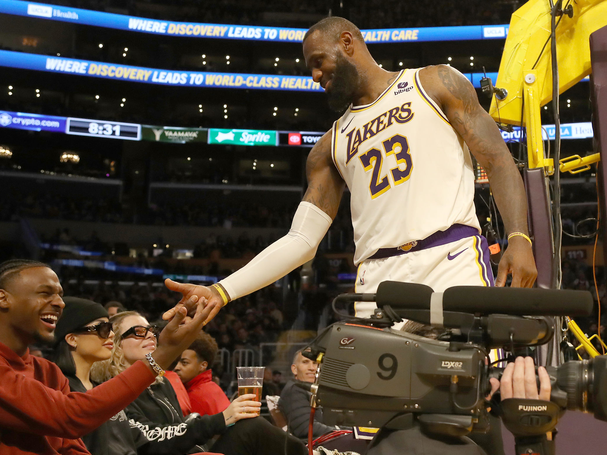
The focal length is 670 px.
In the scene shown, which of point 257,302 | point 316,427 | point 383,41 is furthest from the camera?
point 383,41

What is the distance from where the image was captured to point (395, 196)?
92.0 inches

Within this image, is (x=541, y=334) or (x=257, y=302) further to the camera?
(x=257, y=302)

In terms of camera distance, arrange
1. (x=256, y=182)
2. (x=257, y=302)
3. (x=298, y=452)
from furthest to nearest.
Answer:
(x=256, y=182) → (x=257, y=302) → (x=298, y=452)

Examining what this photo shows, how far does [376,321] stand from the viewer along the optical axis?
146 centimetres

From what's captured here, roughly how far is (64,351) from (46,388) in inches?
52.3

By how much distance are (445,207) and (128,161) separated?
22.8m

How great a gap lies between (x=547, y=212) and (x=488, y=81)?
3.62ft

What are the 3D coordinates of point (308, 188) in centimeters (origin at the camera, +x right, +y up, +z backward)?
(2, 16, -281)

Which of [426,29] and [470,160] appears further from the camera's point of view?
[426,29]

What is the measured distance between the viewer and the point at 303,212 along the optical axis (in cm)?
268

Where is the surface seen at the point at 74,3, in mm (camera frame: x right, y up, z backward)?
(-7801, 7628, -22896)

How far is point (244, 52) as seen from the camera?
81.5 ft

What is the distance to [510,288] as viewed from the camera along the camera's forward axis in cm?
138

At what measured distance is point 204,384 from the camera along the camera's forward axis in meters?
5.19

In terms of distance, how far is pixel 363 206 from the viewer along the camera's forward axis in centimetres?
246

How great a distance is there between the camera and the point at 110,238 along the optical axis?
20941 millimetres

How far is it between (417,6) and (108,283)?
14260mm

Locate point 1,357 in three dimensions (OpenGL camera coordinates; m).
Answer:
(-1.10, -0.47, -2.43)

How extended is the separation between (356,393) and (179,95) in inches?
946

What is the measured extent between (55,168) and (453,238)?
2338cm

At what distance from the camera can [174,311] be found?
221 centimetres

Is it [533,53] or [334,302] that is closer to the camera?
[334,302]
